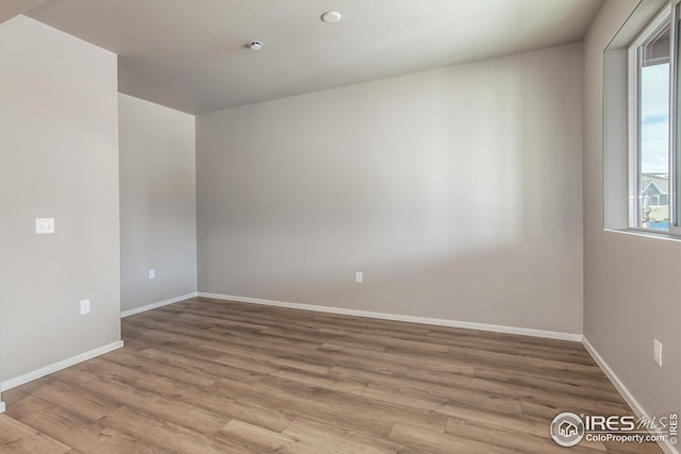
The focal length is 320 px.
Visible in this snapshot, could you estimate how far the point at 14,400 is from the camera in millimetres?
1987

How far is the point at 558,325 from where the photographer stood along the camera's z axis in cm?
285

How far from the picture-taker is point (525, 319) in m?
2.96

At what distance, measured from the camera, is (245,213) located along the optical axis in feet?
14.1

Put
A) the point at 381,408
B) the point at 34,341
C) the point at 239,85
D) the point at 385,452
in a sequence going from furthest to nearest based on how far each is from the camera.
the point at 239,85
the point at 34,341
the point at 381,408
the point at 385,452

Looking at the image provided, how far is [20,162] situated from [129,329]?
72.6 inches

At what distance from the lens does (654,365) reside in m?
1.57

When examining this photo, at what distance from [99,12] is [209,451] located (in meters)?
2.84

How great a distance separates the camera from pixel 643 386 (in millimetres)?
1691

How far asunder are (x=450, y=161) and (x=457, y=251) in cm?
91

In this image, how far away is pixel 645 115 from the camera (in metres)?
1.95

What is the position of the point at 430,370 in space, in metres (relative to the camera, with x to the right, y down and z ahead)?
(0.66, 1.05, 2.32)

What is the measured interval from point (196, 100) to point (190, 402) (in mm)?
3444

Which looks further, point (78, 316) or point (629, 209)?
point (78, 316)

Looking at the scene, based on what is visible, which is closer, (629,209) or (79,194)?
(629,209)

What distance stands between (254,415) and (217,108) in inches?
153

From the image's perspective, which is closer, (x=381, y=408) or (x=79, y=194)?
(x=381, y=408)

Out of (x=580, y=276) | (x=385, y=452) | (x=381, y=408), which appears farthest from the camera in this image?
(x=580, y=276)

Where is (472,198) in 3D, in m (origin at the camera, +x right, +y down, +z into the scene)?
(1.30, -0.28, 3.10)

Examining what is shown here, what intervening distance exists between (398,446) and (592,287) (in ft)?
6.76

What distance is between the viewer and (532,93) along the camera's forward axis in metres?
2.87

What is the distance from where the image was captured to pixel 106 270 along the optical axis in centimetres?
273

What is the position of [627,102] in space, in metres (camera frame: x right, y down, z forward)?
(1.90, -0.83, 2.10)
